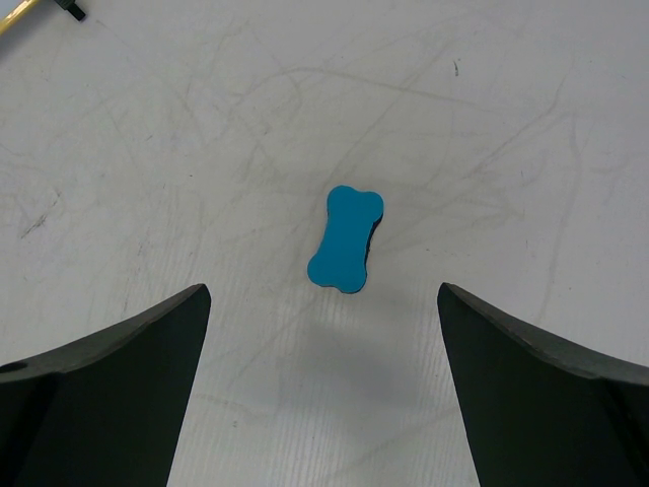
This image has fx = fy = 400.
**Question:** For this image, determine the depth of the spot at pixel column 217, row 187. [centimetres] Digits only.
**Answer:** 31.3

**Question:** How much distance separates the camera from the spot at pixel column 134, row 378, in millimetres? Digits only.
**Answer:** 94

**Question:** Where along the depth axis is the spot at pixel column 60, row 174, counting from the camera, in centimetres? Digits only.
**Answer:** 32.8

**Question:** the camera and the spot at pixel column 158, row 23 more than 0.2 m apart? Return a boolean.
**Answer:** true

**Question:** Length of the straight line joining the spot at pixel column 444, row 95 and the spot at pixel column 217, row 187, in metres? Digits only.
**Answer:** 0.194

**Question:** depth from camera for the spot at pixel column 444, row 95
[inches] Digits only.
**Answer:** 12.3

